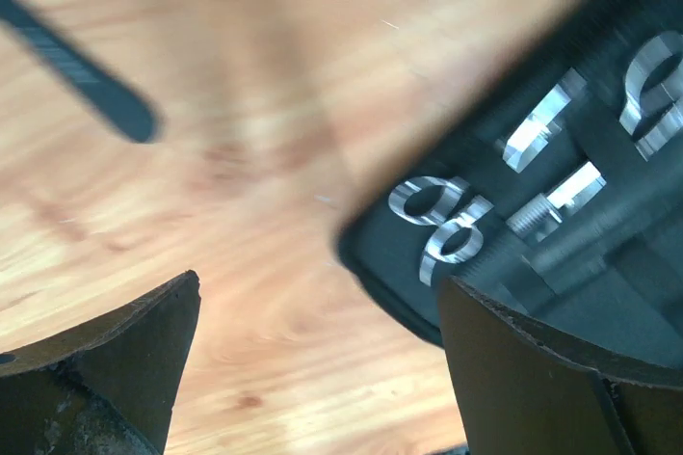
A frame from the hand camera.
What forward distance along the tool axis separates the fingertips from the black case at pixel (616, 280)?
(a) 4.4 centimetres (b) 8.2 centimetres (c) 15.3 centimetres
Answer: a
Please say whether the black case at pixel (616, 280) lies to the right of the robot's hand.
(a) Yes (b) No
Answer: a
